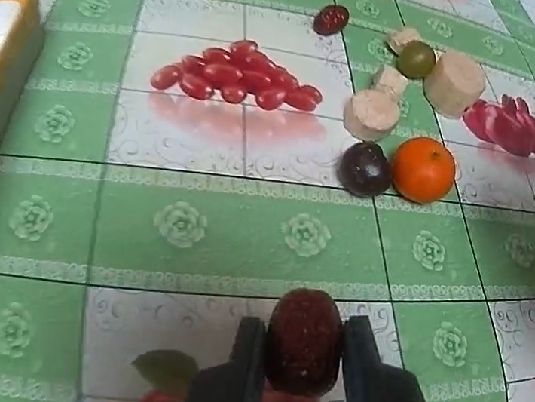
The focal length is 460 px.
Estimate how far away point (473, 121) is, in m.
0.299
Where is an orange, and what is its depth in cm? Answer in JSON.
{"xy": [423, 166], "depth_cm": 22.5}
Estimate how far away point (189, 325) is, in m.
0.176
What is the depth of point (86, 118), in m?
0.207
